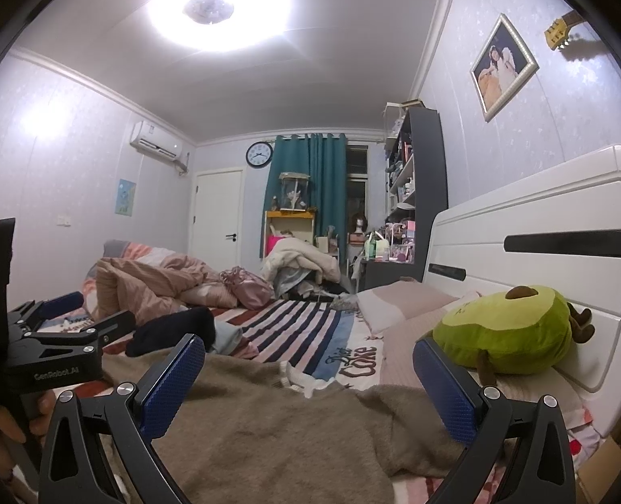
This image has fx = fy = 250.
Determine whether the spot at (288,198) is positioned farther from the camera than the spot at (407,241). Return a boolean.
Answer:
true
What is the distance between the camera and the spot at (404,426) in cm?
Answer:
29 centimetres
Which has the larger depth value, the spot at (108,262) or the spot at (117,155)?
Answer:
the spot at (117,155)
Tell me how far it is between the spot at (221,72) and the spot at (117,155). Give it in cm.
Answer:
148 centimetres
